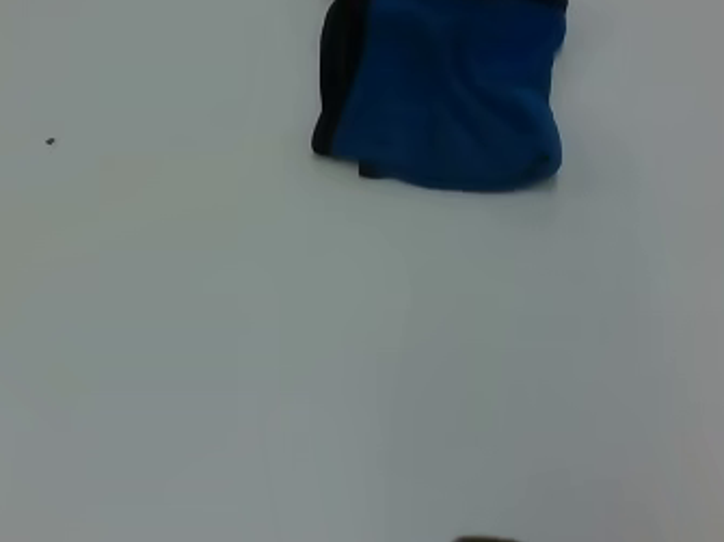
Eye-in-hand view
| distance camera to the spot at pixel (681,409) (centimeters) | 53 |
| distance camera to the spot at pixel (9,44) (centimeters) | 61 |
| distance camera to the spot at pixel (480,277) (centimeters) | 55 |
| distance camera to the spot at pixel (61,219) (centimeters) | 56 |
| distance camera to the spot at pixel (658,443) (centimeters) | 52 |
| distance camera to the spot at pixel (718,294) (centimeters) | 55 |
